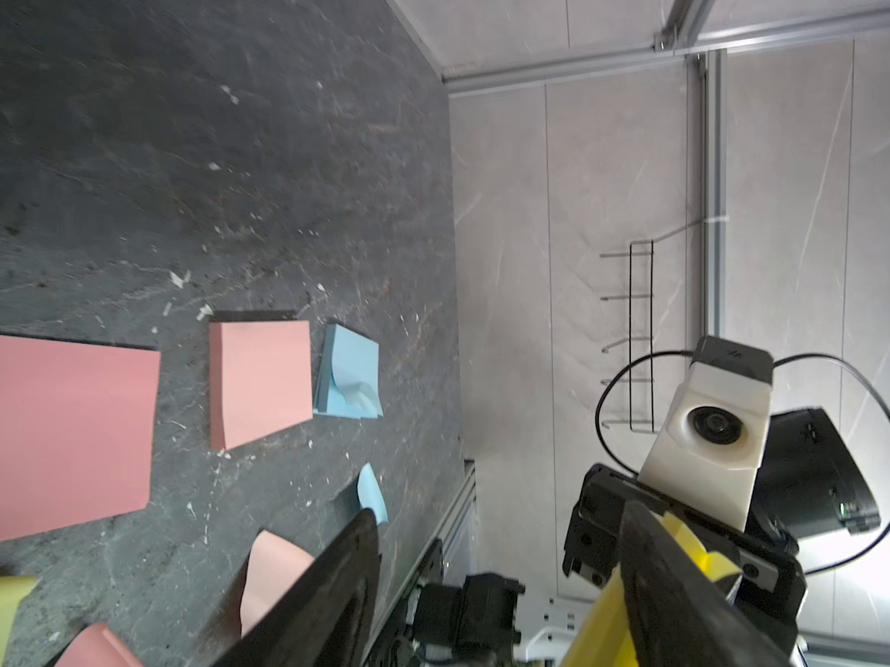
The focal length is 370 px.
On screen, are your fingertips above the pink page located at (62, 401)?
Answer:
no
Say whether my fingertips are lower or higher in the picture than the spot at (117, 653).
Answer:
higher
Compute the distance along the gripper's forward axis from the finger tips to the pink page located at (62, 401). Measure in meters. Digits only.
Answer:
0.07
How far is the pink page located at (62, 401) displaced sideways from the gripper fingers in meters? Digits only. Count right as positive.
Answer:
-0.20
